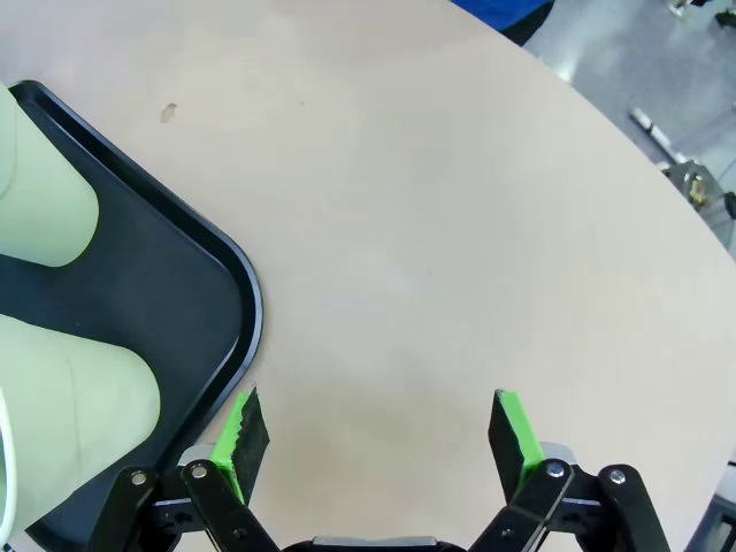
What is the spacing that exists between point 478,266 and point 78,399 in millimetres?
237

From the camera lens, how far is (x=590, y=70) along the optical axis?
1436mm

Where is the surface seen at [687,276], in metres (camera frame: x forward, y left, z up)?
(0.298, -0.282, 0.008)

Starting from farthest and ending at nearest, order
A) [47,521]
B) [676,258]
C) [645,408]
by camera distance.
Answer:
1. [676,258]
2. [645,408]
3. [47,521]

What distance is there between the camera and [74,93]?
0.249 m

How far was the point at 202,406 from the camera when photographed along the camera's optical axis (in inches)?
8.97

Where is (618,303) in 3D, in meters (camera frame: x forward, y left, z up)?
(0.282, -0.189, -0.013)

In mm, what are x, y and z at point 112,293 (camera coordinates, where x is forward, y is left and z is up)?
(231, 165, -5)

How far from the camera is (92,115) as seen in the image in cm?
24.9

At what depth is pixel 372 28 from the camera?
290 mm

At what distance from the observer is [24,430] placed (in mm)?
84

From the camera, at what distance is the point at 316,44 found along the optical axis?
0.921ft

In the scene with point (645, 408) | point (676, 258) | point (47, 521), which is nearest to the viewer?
point (47, 521)

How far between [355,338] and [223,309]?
0.081m

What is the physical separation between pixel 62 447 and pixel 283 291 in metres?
0.162

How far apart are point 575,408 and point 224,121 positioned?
317mm

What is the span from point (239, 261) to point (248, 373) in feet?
0.218

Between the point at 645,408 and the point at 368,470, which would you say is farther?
the point at 645,408

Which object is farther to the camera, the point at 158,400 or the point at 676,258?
the point at 676,258

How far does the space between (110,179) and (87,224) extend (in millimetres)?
36

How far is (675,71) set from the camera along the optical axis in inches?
61.22

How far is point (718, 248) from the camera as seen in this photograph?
31.2 cm
